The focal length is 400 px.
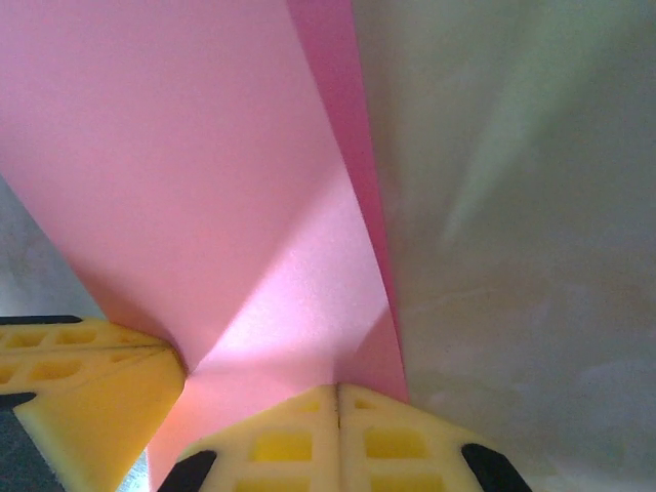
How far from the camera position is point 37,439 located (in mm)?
86

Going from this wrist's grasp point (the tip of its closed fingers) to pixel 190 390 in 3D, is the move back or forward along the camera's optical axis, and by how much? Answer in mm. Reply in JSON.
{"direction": "forward", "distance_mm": 32}

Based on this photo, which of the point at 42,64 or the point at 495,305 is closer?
the point at 495,305

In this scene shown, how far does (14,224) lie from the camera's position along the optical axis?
0.142 meters

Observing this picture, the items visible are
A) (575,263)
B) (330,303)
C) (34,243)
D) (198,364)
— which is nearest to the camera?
(575,263)

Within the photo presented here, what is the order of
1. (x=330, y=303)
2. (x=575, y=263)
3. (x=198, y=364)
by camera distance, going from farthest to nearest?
1. (x=198, y=364)
2. (x=330, y=303)
3. (x=575, y=263)

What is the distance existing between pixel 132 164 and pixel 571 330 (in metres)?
0.101

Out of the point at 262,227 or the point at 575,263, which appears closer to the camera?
the point at 575,263

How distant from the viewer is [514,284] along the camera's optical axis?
6.6cm

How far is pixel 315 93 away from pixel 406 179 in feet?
0.072

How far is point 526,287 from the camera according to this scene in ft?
0.214

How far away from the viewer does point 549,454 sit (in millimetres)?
74

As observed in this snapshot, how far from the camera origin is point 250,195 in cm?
8.4

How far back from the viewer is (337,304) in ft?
0.276

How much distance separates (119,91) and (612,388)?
115mm

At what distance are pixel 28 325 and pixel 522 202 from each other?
0.139 meters

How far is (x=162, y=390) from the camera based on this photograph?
0.113m

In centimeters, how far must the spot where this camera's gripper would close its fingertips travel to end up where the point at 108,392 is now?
5.8

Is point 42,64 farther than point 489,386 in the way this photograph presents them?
Yes

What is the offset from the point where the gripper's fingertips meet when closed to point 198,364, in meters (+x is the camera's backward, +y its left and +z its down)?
(-0.025, 0.041, -0.002)

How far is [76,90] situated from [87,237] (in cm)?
4.4

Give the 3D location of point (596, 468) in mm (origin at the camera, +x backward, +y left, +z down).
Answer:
(-70, -47, 40)

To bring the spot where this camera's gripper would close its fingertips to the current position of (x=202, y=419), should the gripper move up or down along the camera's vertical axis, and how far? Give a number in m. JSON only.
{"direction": "down", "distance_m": 0.019}

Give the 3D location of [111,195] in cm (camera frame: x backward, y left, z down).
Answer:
(-10.8, 6.0, -1.4)

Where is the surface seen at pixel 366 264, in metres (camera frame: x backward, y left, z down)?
(-0.078, -0.007, 0.004)

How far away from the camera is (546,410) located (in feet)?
0.233
